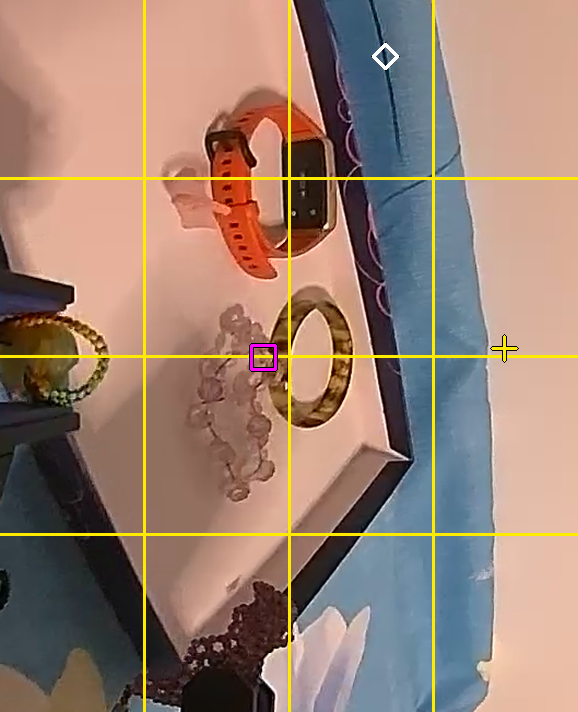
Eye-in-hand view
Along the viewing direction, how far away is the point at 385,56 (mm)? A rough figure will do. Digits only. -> 339
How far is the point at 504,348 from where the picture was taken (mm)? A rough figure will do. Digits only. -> 418
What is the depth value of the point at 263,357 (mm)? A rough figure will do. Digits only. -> 291
